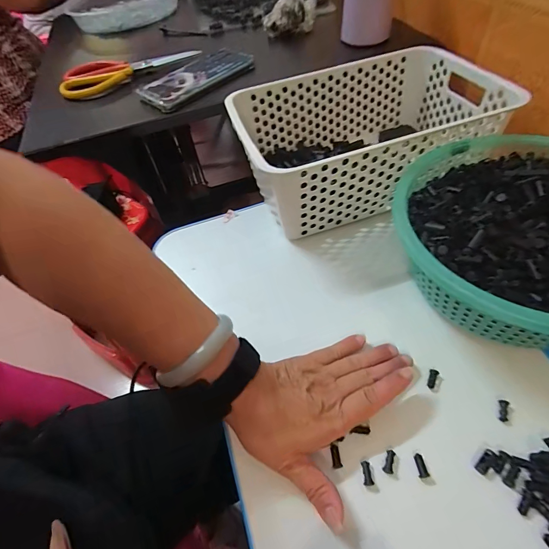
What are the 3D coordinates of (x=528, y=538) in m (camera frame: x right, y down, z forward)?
(0.173, 0.179, 0.234)

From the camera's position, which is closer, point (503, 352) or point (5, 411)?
point (503, 352)

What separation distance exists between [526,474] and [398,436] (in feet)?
0.300

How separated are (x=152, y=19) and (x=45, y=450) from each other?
78.0 centimetres

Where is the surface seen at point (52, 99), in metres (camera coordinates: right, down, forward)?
(-0.337, -0.267, 0.525)

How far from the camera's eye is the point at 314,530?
254 millimetres

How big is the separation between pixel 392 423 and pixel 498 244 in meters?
0.173

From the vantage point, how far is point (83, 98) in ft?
1.683

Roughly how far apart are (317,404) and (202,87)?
439 millimetres

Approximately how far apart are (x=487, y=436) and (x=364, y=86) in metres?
0.473

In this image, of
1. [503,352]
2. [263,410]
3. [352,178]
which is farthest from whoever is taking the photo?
[352,178]

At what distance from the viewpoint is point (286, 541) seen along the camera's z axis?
0.831ft

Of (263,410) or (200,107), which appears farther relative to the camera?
(200,107)

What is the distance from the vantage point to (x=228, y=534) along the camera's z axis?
0.698 metres

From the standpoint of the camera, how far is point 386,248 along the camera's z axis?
0.415m

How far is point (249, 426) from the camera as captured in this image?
25.6 centimetres

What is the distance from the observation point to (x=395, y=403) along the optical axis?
0.301 metres

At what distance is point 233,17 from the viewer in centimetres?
65.2

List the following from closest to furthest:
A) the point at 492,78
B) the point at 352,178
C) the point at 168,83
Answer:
1. the point at 352,178
2. the point at 492,78
3. the point at 168,83

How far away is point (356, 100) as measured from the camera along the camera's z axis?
52.0 centimetres

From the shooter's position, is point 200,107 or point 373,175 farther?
point 200,107

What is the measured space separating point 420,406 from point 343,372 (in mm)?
71

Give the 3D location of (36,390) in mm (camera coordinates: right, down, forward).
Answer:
(-319, 156, 462)
